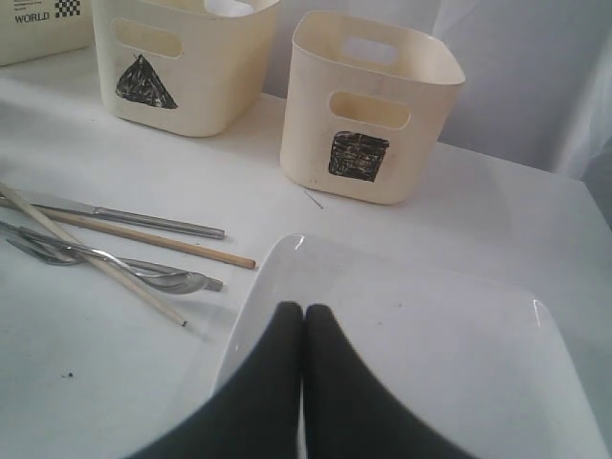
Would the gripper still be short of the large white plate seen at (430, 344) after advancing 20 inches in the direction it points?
Nope
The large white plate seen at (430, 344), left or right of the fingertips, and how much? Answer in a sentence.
To line the gripper up with the large white plate seen at (430, 344), it needs to move 3.9 inches right.
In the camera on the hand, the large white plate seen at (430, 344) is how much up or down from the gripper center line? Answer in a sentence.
The vertical component of the large white plate seen at (430, 344)'s offset from the gripper axis, in the wrist image, is 6.0 inches down.
